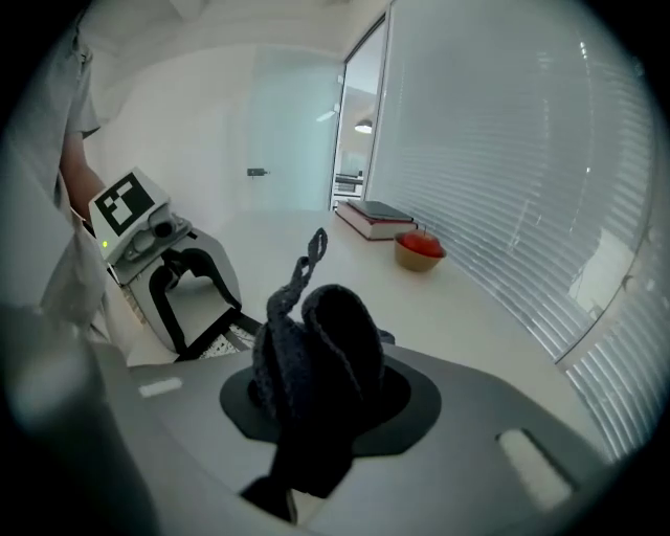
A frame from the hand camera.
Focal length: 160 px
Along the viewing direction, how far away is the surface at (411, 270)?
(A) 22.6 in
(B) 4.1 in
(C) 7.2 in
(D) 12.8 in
D

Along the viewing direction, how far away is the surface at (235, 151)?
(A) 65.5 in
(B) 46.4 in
B

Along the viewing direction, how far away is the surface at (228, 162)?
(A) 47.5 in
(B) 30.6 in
A

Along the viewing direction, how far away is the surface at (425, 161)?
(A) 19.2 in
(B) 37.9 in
A

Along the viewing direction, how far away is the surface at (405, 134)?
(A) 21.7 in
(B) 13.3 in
A

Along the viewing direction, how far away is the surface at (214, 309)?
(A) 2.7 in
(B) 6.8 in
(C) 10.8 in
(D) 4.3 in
B

